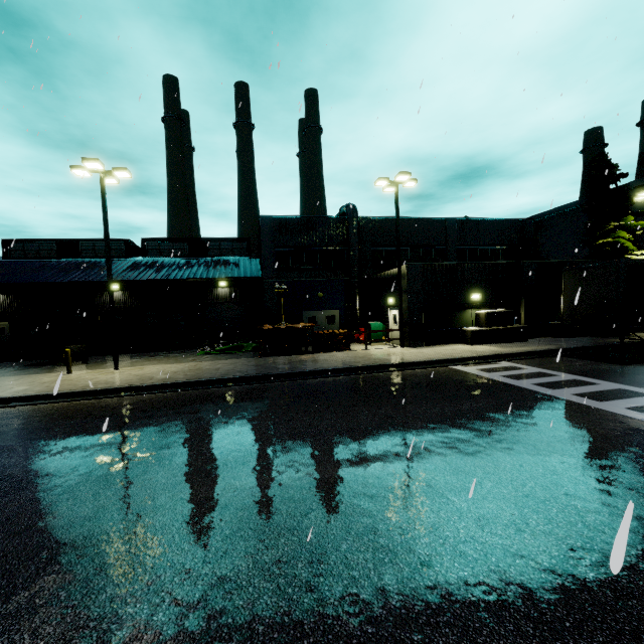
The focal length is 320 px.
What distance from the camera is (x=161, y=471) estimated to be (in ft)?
19.4

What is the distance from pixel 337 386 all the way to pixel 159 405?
5.94 m

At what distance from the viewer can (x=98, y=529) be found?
4355mm

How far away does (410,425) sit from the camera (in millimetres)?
7602

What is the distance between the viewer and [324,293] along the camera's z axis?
2631cm

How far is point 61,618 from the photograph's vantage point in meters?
3.08

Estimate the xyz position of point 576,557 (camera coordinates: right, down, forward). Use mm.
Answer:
(2765, 2568, 3504)

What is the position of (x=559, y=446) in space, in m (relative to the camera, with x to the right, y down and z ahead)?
(4.55, 2.37, 6.15)

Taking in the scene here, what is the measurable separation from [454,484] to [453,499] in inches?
16.7

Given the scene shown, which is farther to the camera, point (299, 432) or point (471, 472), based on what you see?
point (299, 432)

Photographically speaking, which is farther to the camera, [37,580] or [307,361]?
[307,361]

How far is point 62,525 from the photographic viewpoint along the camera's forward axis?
4.48 meters

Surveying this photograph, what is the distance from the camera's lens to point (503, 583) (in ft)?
10.6

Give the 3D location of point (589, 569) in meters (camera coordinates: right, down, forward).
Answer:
(2.78, 2.57, 3.35)

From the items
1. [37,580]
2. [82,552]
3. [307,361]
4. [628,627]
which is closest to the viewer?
[628,627]

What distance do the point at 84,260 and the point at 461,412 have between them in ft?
110

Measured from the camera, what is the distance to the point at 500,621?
285cm

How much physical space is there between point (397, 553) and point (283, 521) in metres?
1.54

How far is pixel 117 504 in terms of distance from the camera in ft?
16.1

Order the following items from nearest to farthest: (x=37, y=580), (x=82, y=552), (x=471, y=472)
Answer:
(x=37, y=580) → (x=82, y=552) → (x=471, y=472)

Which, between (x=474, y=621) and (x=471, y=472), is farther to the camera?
(x=471, y=472)

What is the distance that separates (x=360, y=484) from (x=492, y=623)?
8.15 feet

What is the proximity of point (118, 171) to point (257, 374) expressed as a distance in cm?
1212
